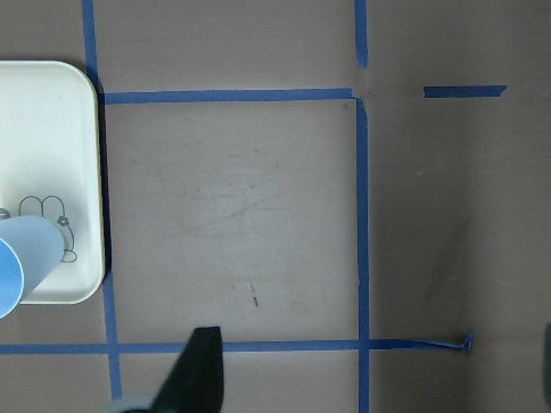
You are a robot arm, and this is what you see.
<question>How far does the hand need to go straight ahead to be even with the cup at (19, 248)? Use a full sentence.</question>
<answer>To be level with the cup at (19, 248), the gripper must still advance 25.2 cm.</answer>
<question>Is the cup at (19, 248) further left than the gripper is? Write 1 for yes and 0 for no.</question>
<answer>1</answer>
